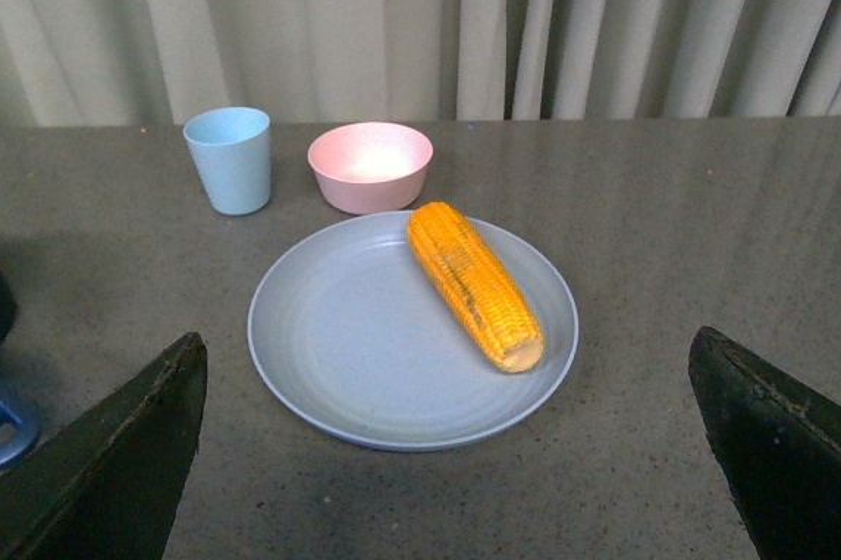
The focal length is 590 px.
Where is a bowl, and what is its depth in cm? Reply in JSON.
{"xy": [370, 164], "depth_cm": 60.8}
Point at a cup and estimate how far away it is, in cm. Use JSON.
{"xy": [232, 163], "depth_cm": 51.2}
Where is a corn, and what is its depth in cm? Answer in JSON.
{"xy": [483, 296], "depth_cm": 38.6}
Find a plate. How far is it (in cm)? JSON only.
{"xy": [357, 343], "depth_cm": 41.1}
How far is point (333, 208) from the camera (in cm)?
56.3
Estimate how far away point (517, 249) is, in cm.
45.9
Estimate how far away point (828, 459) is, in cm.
7.1
